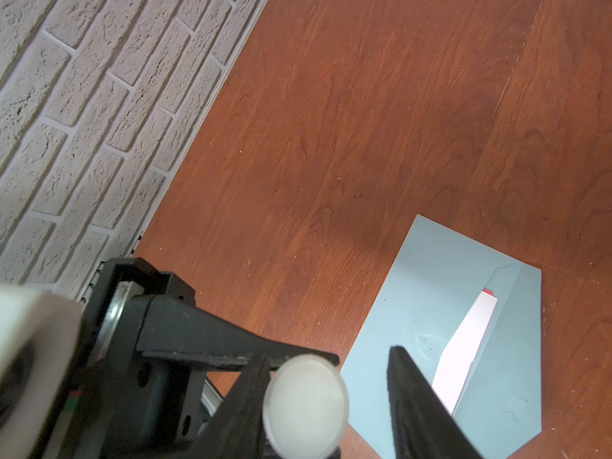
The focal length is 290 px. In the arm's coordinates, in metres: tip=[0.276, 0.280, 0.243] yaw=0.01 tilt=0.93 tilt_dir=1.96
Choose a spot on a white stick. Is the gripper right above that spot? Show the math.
White stick: at (304, 407)
Where the gripper would land: (325, 364)
Offset right in the image ~ -0.002 m
Offset up in the image ~ -0.009 m
Image right, in the arm's axes = (cos(yaw), sin(yaw)) = (cos(0.01), sin(0.01)) = (1.000, 0.010)
Image up, in the arm's axes = (-sin(yaw), cos(yaw)) = (-0.010, 1.000)
Move = offset right * image right + offset up * image up = -0.002 * (1.000, 0.010) + (-0.009) * (-0.010, 1.000) = (-0.002, -0.009) m
Goal = tip + move = (0.276, 0.280) + (-0.002, -0.009) = (0.274, 0.271) m
Length of the move = sqrt((-0.002)**2 + (-0.009)**2) = 0.009 m
Lined up (within 0.02 m)? 0.009 < 0.02, so yes
